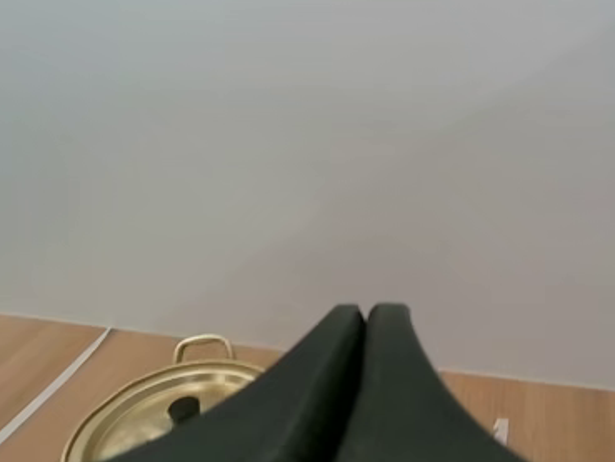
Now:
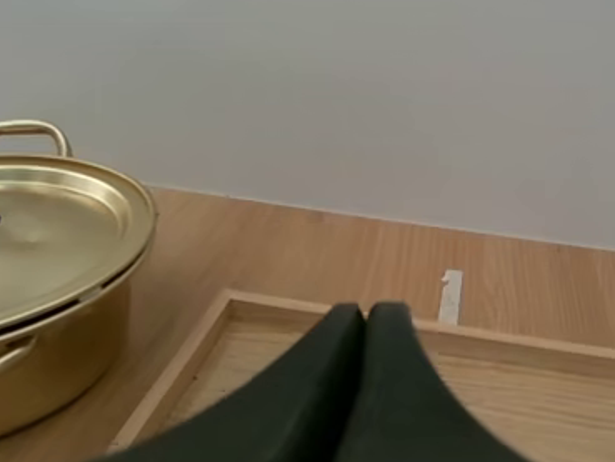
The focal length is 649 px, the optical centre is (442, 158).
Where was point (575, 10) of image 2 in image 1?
[578, 229]
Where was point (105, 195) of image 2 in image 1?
hidden
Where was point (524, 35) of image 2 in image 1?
[542, 246]
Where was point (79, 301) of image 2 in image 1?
out of view
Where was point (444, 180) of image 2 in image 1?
[492, 344]
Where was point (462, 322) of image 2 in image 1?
out of view
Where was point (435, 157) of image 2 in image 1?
[484, 328]
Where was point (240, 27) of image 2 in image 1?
[338, 245]
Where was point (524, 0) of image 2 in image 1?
[540, 223]
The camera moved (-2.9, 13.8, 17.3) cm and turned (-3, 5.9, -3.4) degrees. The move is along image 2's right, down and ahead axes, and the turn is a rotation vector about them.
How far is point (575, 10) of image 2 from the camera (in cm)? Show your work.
Same point in image 1: (578, 229)
Lens distortion: small
Without the rotation = (578, 229) rotated by (3, -5.9, 3.4) degrees = (506, 200)
Disparity in y = 200 - 10 = 190 px
Pixels from centre = 200 - 158 = 42 px
Depth = (focal length · move down - pixels from centre · move ahead) / disparity = (649 · 13.8 - 42 · 17.3) / 190 = (8956.2 - 726.6) / 190 = 8229.6 / 190 = 43.3 cm
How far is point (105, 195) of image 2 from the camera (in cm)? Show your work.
Same point in image 1: hidden, so can't triangulate
Estimated depth ≈ 35.9 cm
